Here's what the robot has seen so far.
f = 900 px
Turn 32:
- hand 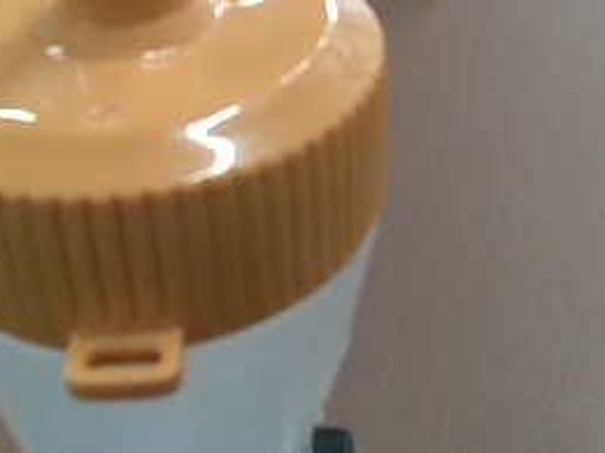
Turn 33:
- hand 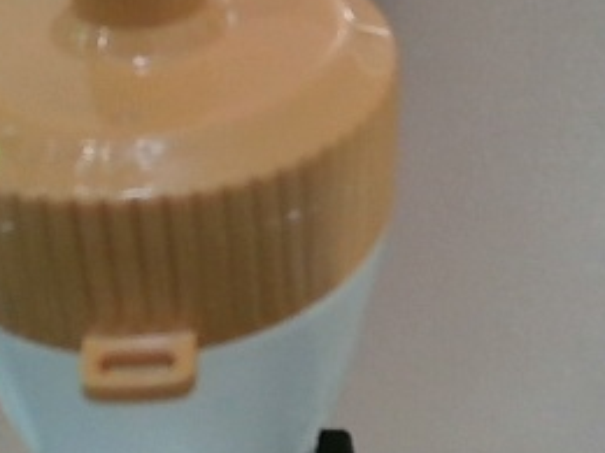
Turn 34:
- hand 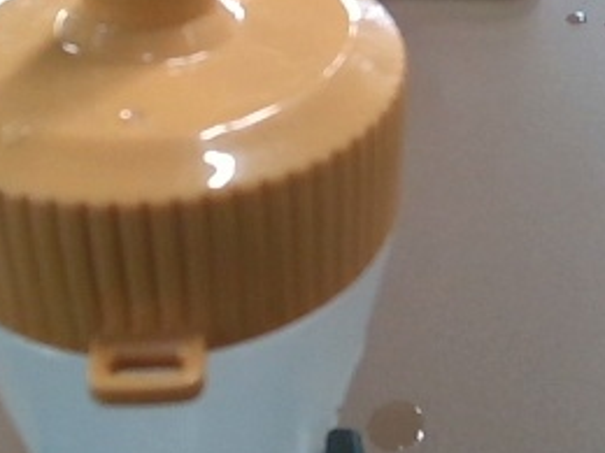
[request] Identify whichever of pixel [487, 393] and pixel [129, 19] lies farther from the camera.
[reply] pixel [487, 393]
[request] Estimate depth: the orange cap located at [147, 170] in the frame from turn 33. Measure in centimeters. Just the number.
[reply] 7.9
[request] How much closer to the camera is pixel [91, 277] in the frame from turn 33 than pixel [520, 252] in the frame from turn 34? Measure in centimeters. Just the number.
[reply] 23.8
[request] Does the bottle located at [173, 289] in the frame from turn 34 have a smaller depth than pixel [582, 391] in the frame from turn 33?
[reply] yep
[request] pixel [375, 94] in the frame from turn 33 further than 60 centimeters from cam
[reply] nope
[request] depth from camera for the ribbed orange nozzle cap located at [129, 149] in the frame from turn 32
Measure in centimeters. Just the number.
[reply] 7.4
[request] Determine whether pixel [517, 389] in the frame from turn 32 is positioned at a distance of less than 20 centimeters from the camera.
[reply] nope
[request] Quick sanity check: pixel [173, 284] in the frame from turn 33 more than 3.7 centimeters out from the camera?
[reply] yep
